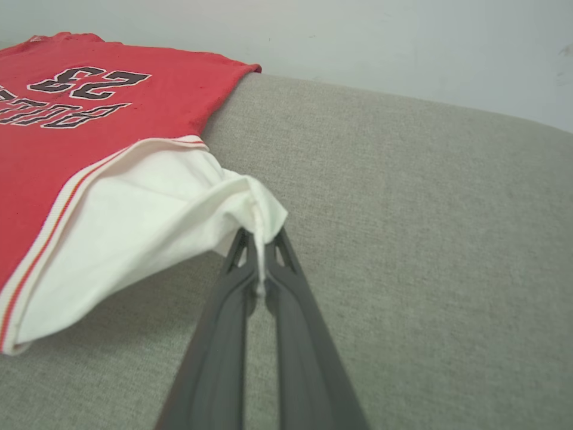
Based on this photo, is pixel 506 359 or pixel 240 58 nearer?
pixel 506 359

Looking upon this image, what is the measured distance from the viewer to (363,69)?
1.597 feet

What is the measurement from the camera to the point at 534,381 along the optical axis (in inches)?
6.06

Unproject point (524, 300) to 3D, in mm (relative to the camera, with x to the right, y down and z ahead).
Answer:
(139, 50, 181)

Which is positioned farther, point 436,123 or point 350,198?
point 436,123

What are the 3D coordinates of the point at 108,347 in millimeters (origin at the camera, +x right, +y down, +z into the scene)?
(-90, 67, 139)

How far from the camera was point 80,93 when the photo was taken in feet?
0.878

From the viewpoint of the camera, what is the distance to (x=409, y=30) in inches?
17.07

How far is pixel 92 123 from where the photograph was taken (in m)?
0.232

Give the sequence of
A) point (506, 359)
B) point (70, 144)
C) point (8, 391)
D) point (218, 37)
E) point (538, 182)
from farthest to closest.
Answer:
point (218, 37) → point (538, 182) → point (70, 144) → point (506, 359) → point (8, 391)

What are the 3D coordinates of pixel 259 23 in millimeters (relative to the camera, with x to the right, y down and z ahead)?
(-43, -311, 464)

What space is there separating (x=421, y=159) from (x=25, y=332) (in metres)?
0.277

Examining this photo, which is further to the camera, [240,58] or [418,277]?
[240,58]

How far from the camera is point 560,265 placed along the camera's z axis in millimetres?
199

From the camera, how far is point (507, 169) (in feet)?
0.835

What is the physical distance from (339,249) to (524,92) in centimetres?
47.6

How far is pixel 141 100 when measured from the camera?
26.4 cm

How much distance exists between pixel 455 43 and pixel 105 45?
1.600ft

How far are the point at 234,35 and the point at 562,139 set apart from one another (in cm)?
46.8

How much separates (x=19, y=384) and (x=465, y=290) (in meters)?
0.243

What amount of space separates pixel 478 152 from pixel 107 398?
1.042 feet

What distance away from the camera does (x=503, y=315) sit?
0.174 metres

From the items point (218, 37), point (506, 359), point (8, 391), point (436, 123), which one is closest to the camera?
point (8, 391)
